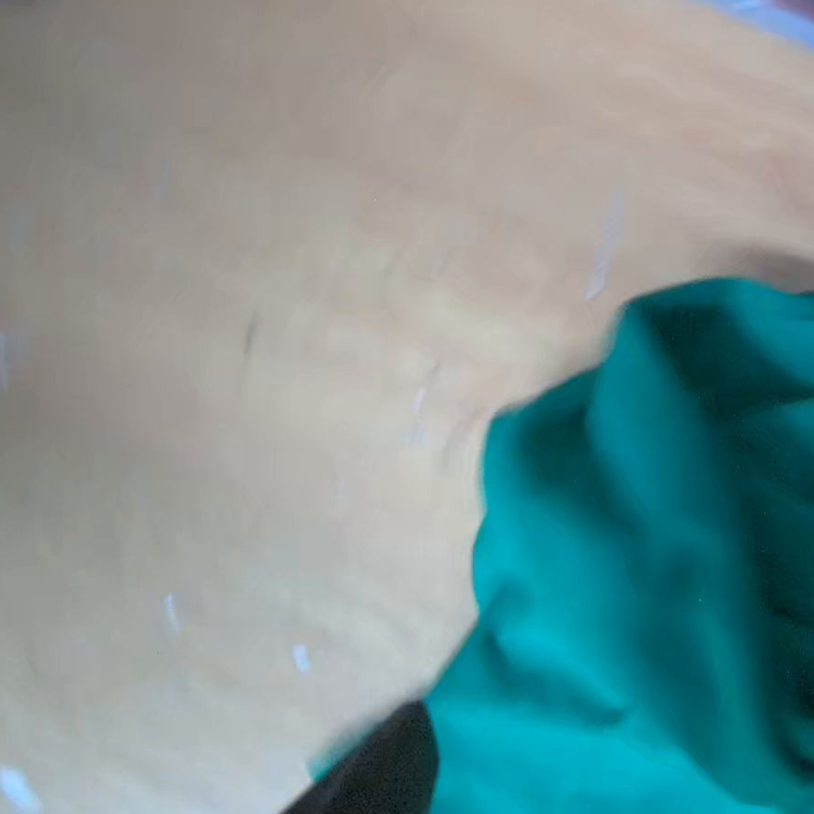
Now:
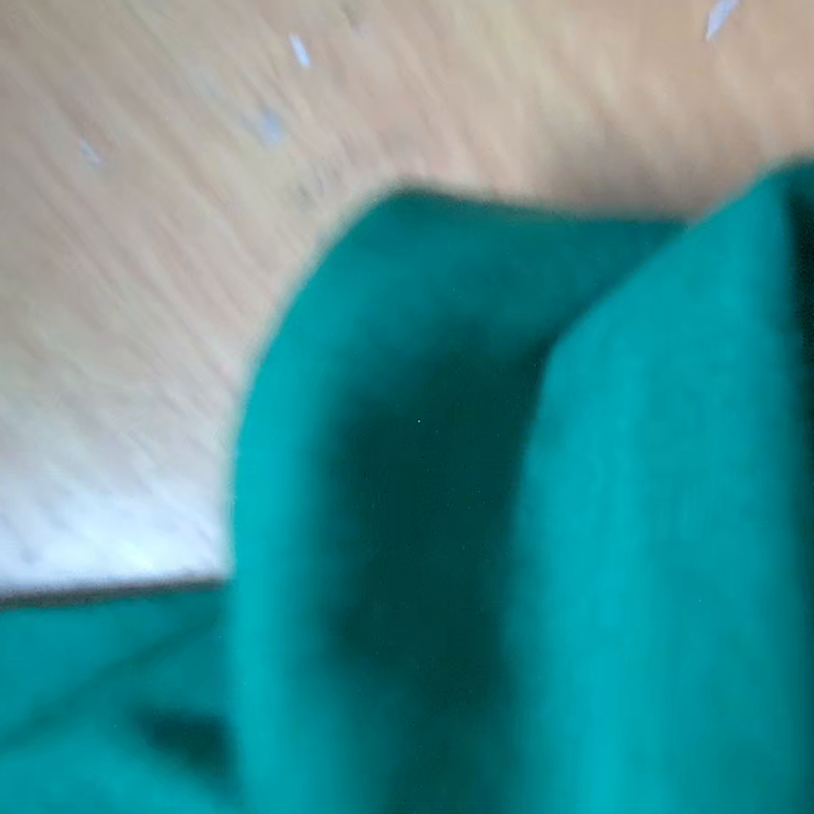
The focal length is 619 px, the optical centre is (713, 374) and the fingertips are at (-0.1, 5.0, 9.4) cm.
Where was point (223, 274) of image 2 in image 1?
[419, 514]
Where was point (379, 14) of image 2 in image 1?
[446, 364]
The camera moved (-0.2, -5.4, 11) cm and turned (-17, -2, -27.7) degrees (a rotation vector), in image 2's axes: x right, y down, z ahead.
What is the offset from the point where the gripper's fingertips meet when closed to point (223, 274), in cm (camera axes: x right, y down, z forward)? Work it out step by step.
Match in image 1: (419, 514)
Lens distortion: small
Corrected for the turn = (419, 514) rotated by (17, 2, 27.7) degrees = (454, 188)
Shift in x = 454 - 223 = 231 px
Pixels from centre = 454 - 713 = -259 px
Depth = (focal length * move right - pixels from centre * move ahead) / shift = (619 * (-0.2) - (-259) * 11) / 231 = (-123.8 - (-2849)) / 231 = 2725.2 / 231 = 11.8 cm
Right of the camera = (x - centre x) * depth / focal length = (223 - 713) * 11.8 / 619 = -9.3 cm
Down from the camera = (y - centre y) * depth / focal length = (274 - 374) * 11.8 / 619 = -1.9 cm
Offset = (right, down, depth) - fingertips = (-9.3, -1.9, 11.8) - (-0.1, 5.0, 9.4) = (-9.2, -6.9, 2.4) cm
Between the fingers? no
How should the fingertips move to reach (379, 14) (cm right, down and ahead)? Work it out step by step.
Match in image 1: (446, 364)
Lens distortion: small
Corrected for the turn = (446, 364) rotated by (17, 2, 27.7) degrees = (533, 53)
Shift in x = 533 - 379 = 154 px
Pixels from centre = 533 - 713 = -180 px
Depth = (focal length * move right - pixels from centre * move ahead) / shift = (619 * (-0.2) - (-180) * 11) / 154 = (-123.8 - (-1980)) / 154 = 1856.2 / 154 = 12.1 cm
Right of the camera: about -6.6 cm
Down from the camera: about -6.6 cm
Offset = (right, down, depth) - fingertips = (-6.6, -6.6, 12.1) - (-0.1, 5.0, 9.4) = (-6.5, -11.6, 2.7) cm
Between the fingers? no
